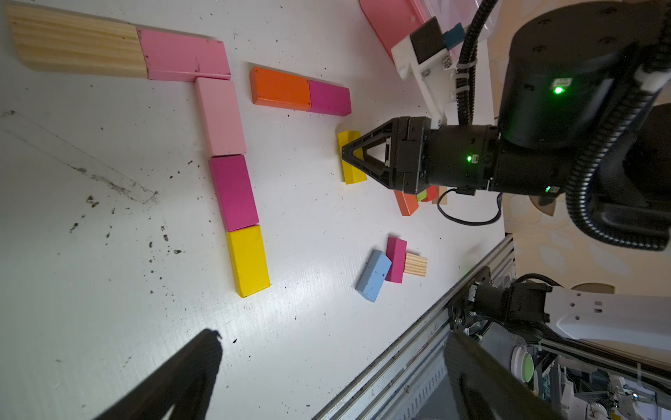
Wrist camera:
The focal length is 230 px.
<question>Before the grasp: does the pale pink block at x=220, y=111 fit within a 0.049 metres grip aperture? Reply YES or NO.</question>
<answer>YES</answer>
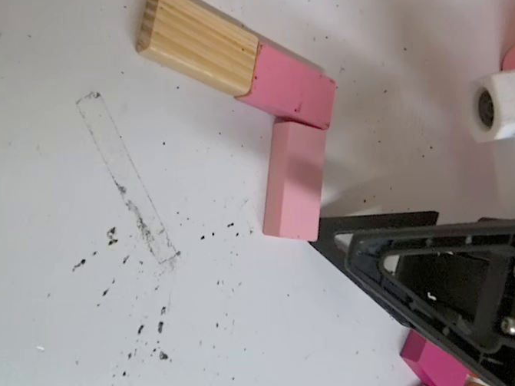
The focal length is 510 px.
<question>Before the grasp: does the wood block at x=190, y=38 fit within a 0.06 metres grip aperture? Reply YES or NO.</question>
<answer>YES</answer>
